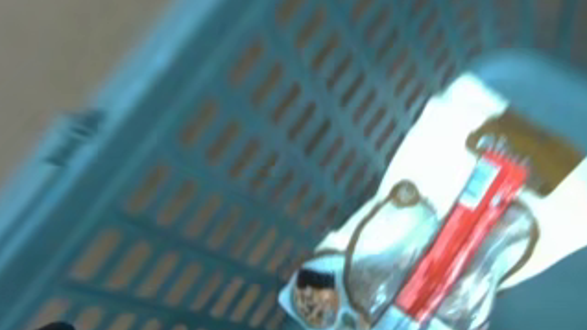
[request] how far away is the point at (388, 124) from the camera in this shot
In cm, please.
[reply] 41.1 centimeters
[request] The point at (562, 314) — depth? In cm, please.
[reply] 37.9 centimeters
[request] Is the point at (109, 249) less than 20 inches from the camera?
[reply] yes
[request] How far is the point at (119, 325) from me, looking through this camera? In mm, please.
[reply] 317 millimeters
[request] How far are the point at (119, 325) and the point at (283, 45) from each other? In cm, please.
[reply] 16.1 centimeters
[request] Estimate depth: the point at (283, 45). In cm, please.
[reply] 29.6 centimeters
